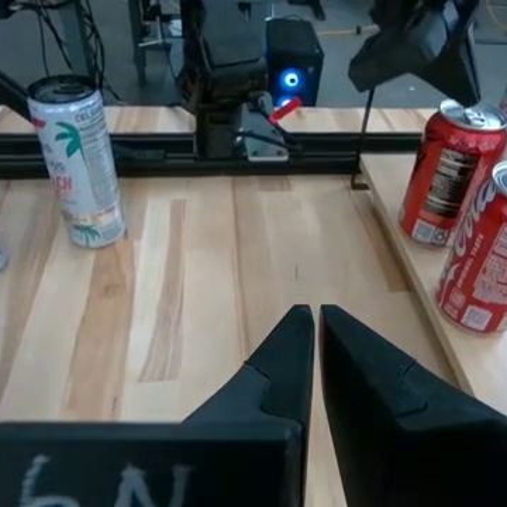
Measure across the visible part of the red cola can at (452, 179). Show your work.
Actual size ≈ 12.4 cm
Edge pixels: (432, 244), (475, 106)
Size in the image = √((475 - 432)² + (244 - 106)²) = 145 px
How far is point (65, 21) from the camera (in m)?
1.452
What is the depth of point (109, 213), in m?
0.442
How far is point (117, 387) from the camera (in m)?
0.350
